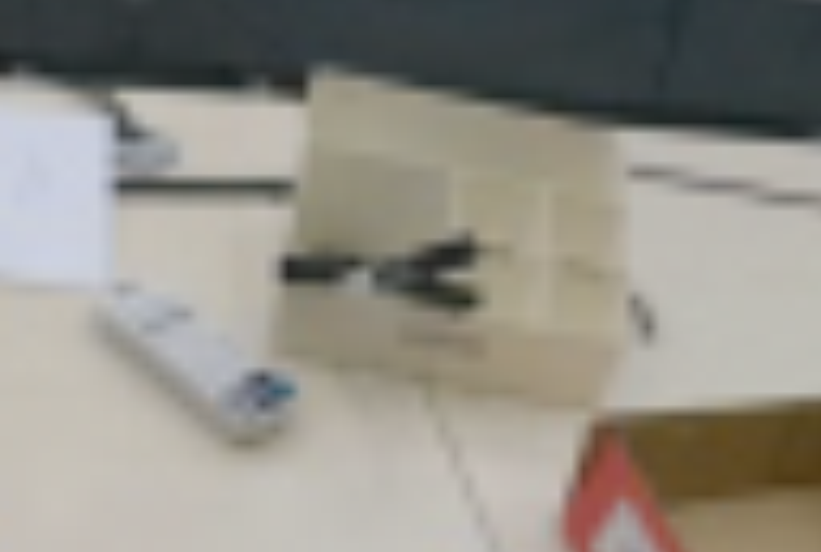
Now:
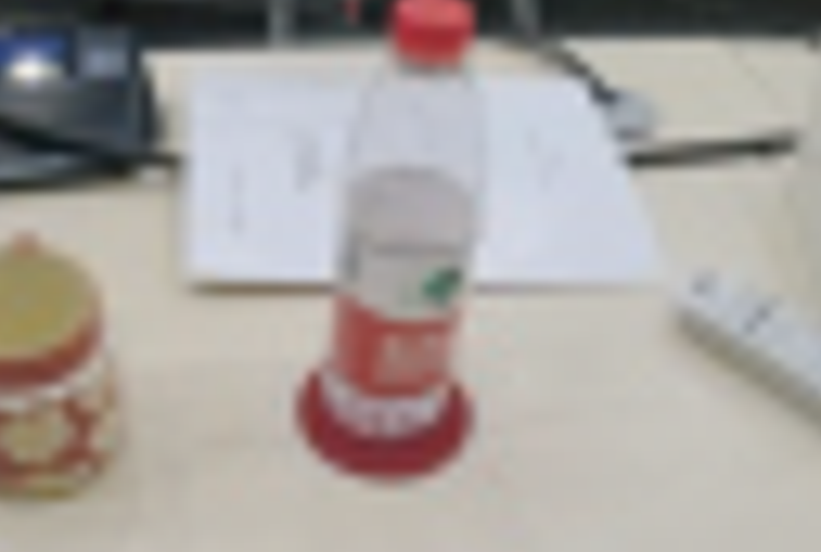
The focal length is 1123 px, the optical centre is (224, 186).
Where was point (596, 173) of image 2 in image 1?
[78, 191]
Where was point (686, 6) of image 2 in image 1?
hidden
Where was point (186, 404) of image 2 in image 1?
out of view
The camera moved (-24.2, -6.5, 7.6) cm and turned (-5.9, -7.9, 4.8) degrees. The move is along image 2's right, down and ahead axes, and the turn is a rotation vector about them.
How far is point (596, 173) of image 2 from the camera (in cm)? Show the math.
In image 1: (78, 191)
Lens distortion: too large to triangulate
Depth ≈ 71.7 cm
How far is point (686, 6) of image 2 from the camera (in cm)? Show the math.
In image 1: hidden, so can't triangulate
Depth ≈ 236.0 cm
